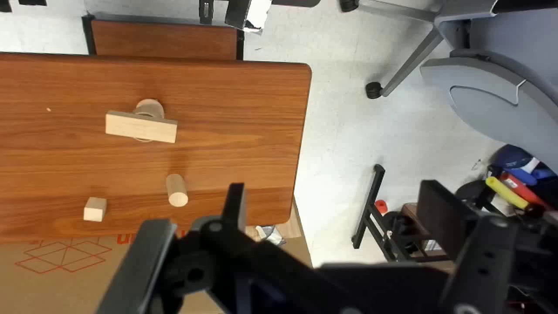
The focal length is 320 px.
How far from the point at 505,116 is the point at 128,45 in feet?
3.661

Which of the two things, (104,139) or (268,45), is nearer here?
(104,139)

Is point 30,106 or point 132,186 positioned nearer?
point 30,106

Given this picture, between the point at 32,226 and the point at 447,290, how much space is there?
71.0cm

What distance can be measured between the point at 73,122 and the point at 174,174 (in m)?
0.174

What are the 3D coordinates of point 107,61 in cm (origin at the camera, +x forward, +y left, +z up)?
(46.2, 24.8, 14.0)

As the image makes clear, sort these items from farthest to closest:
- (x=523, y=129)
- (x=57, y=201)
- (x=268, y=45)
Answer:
(x=268, y=45)
(x=523, y=129)
(x=57, y=201)

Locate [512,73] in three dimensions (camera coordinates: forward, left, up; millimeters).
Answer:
(700, -509, 185)

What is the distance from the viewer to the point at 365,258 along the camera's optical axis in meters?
2.034

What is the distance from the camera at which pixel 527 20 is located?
682 millimetres

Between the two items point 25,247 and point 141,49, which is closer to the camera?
point 25,247

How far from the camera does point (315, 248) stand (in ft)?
6.305

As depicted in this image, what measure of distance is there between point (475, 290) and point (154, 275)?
0.274ft

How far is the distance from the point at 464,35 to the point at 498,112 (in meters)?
0.216

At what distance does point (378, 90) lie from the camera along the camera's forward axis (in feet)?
4.482

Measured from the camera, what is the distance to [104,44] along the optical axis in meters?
1.039

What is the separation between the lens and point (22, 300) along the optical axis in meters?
0.526

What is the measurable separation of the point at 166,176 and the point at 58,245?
25.6cm

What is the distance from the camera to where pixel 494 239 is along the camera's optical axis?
10.4 centimetres

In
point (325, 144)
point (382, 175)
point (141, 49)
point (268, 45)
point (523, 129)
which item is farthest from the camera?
point (382, 175)

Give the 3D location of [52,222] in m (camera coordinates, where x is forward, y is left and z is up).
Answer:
(0.584, 0.414, -0.116)

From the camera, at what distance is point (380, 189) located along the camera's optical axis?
173.8 centimetres

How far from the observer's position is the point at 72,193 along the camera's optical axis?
0.560 metres
